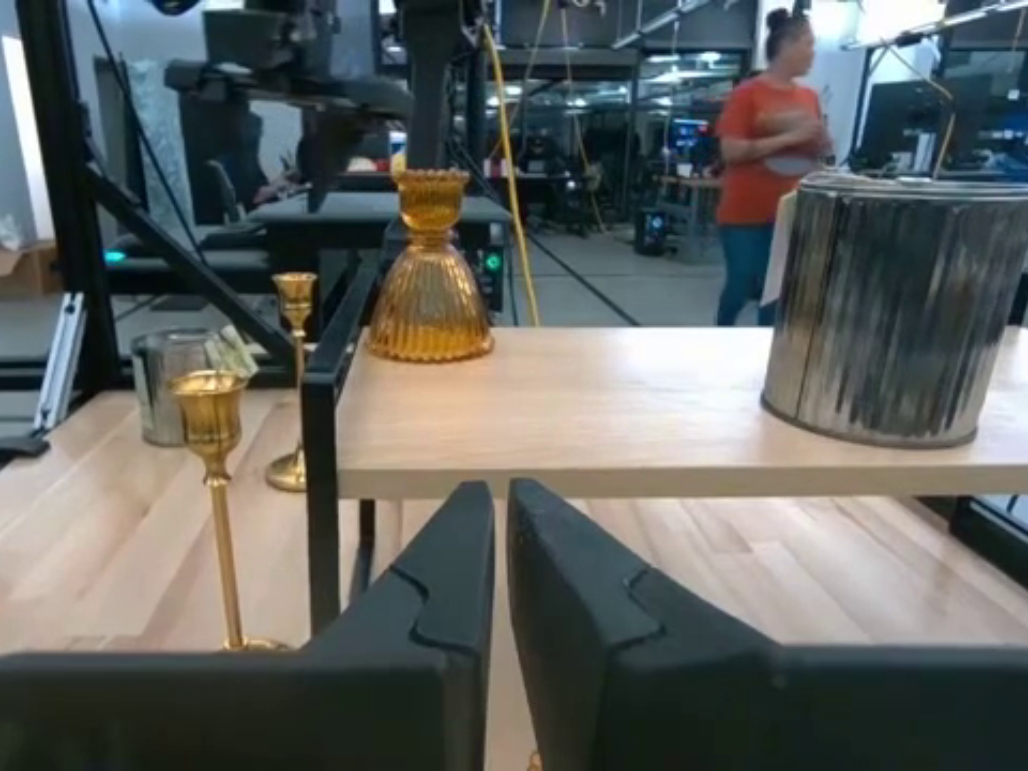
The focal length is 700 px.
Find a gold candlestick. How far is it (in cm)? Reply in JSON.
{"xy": [285, 474], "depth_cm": 56.0}
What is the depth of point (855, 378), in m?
0.254
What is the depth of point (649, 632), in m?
0.061
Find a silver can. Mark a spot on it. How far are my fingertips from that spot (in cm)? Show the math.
Where the fingertips would meet: at (504, 507), depth ≈ 10.9 cm
Silver can: at (909, 245), depth ≈ 23.2 cm
Forward = object depth - fingertip depth = 23.2 - 10.9 = 12.3 cm
Right of the fingertips ≈ 14.9 cm
Down from the fingertips ≈ -6.7 cm
Straight-line distance = sqrt(forward^2 + right^2 + down^2) = sqrt(12.3^2 + 14.9^2 + (-6.7)^2) = 20.4 cm
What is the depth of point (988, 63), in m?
3.015
